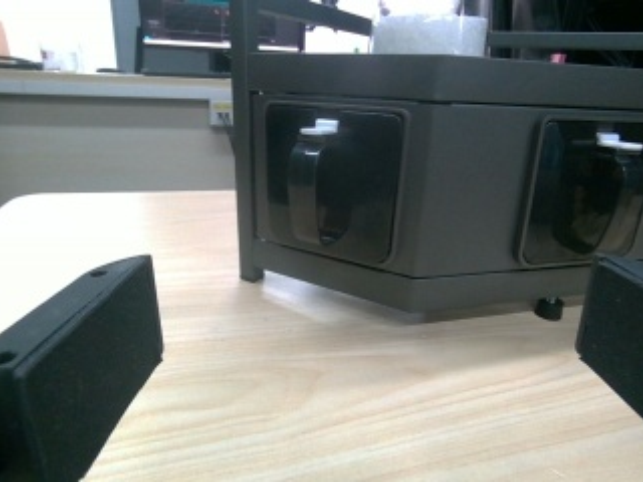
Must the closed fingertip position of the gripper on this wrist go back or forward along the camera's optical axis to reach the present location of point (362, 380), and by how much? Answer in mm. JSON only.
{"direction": "forward", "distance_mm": 66}

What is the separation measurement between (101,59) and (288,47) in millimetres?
2103

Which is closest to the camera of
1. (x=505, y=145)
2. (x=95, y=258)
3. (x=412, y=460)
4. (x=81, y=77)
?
(x=412, y=460)

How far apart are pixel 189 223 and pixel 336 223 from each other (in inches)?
7.67

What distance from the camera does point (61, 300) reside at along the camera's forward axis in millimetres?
72

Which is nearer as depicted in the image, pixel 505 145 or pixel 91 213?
pixel 505 145

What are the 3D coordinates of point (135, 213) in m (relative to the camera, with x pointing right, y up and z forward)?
(-0.164, 0.024, 0.386)

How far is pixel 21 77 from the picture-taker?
132.9cm

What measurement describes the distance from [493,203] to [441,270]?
4.0cm

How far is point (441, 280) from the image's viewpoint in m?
0.208

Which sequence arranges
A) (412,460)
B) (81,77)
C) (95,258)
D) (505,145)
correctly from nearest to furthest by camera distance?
(412,460), (505,145), (95,258), (81,77)

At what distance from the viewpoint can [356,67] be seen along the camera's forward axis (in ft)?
0.627

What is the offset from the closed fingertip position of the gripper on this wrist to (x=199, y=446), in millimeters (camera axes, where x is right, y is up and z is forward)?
(-50, -60, 29)

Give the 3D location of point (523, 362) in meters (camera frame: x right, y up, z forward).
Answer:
(0.091, -0.055, 0.196)

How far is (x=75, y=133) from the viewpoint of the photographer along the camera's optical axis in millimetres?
1438

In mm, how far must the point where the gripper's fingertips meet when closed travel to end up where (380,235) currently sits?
92

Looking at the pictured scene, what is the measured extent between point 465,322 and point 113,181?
1.542 metres

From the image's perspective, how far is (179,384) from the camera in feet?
0.561

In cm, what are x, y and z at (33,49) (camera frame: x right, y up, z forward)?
(-214.1, 142.6, 324.1)

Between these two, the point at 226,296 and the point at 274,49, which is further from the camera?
the point at 274,49

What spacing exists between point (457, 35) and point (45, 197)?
0.395m

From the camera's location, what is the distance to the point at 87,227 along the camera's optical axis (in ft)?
1.134

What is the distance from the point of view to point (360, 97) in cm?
19.3

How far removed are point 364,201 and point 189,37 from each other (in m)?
1.785

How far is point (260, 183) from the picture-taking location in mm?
233

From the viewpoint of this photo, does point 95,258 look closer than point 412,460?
No

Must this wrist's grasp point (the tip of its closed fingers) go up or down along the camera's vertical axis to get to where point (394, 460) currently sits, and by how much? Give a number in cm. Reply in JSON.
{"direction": "down", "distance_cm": 6.4}
